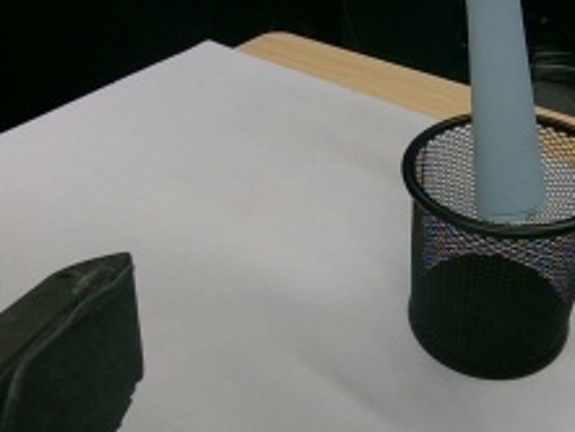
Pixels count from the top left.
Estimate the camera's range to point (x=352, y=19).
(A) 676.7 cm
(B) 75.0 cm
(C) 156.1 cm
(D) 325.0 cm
(C)
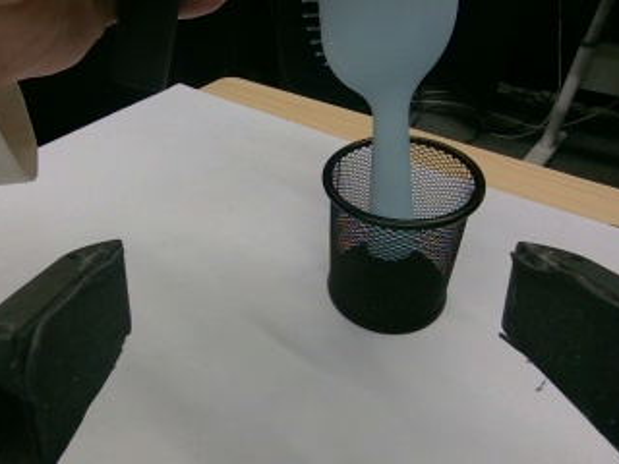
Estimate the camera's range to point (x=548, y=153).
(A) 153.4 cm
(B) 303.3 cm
(A)
